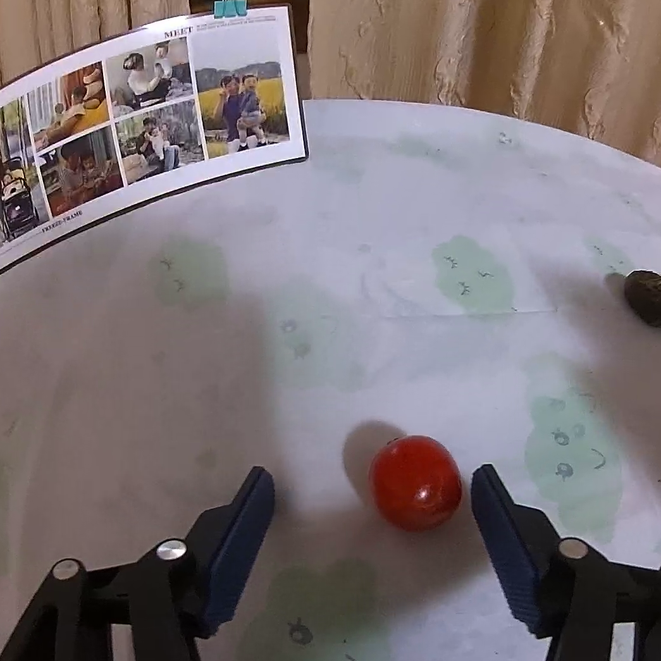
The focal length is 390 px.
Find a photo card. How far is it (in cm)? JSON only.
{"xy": [123, 144], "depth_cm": 20.4}
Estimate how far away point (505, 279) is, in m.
0.20
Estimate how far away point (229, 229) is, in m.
0.22
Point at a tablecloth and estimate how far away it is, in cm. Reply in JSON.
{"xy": [376, 270], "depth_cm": 19.8}
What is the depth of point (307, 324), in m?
0.17
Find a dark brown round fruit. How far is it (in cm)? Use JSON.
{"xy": [653, 296], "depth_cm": 18.4}
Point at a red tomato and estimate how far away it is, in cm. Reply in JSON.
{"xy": [413, 482], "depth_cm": 11.1}
